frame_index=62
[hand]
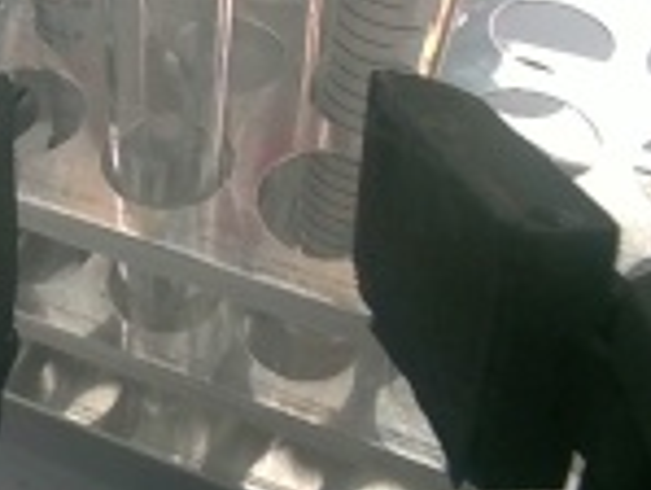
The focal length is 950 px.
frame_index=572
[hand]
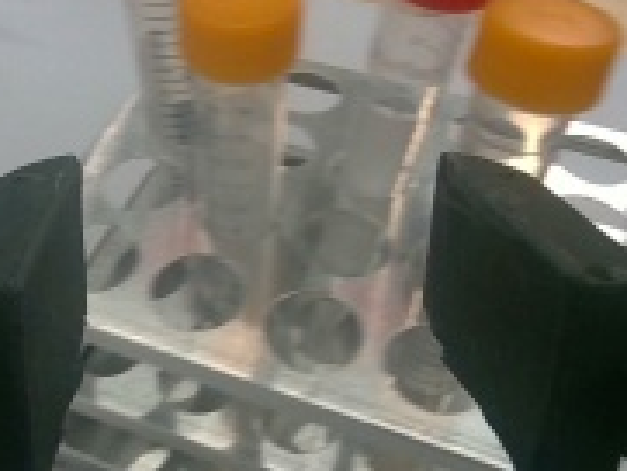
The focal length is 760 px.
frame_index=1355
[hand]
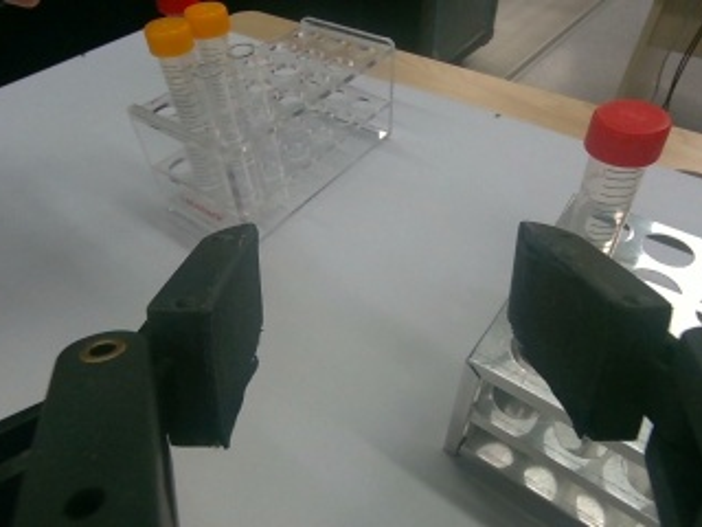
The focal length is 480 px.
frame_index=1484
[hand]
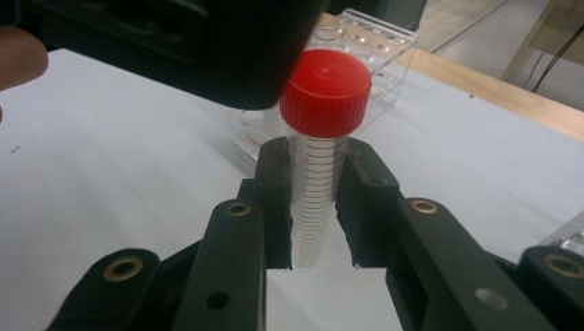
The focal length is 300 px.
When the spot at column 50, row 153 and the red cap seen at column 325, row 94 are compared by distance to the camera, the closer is the red cap seen at column 325, row 94.
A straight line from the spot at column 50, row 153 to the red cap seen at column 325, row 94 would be 28.6 centimetres long.
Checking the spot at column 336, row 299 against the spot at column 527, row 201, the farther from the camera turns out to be the spot at column 527, row 201.
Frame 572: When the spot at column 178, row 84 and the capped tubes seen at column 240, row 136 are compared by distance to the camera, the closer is the capped tubes seen at column 240, row 136.
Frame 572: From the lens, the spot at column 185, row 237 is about 15.5 centimetres away.
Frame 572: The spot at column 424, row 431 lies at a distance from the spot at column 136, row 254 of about 6.5 centimetres.
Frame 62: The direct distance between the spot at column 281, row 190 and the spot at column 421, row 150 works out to 4.2 centimetres.
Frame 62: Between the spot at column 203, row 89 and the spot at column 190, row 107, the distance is 0.3 centimetres.
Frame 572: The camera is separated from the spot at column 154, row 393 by 16.2 centimetres.
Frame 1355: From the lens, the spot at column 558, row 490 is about 18.2 centimetres away.
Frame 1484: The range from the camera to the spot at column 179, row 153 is 25.8 centimetres.
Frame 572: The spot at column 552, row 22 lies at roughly 11.9 centimetres from the camera.
